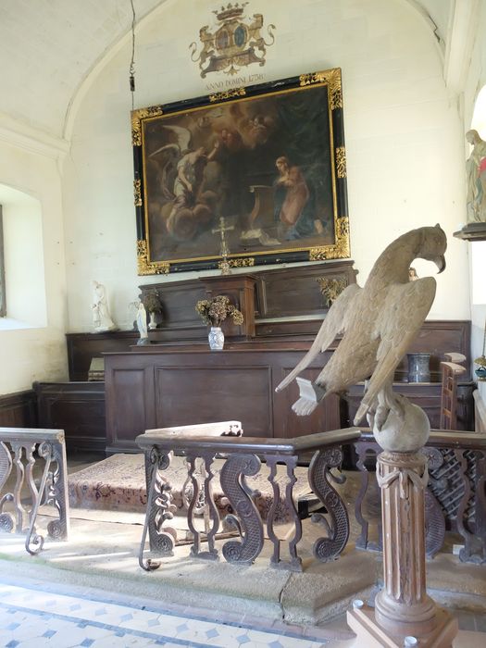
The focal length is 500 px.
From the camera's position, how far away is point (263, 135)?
20.2 ft

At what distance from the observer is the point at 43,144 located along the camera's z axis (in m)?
6.79

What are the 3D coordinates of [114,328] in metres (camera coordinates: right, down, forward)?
(-1.76, 0.06, 6.81)

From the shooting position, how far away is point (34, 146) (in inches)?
264

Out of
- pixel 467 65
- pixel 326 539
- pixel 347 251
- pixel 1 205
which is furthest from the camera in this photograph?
pixel 1 205

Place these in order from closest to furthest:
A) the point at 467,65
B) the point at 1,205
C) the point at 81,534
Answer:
the point at 81,534, the point at 467,65, the point at 1,205

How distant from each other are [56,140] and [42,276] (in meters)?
1.92

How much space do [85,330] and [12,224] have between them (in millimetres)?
1766

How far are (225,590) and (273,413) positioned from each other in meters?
2.59

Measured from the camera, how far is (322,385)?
1.55m

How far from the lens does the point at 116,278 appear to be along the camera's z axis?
6.94 meters

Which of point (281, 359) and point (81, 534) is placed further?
point (281, 359)

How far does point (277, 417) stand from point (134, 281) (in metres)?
3.07

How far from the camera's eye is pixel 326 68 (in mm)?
5930

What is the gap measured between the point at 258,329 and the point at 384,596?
446cm

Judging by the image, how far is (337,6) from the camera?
19.2 ft

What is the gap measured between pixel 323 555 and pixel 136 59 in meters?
6.64

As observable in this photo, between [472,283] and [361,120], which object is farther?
[361,120]

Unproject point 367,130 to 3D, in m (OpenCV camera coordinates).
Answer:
(1.45, -2.24, 5.79)

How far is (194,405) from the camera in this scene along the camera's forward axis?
5203 mm

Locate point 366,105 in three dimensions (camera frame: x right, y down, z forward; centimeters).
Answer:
(143, -253, 579)

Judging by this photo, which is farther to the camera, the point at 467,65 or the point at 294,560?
the point at 467,65

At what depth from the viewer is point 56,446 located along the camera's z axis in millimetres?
3004
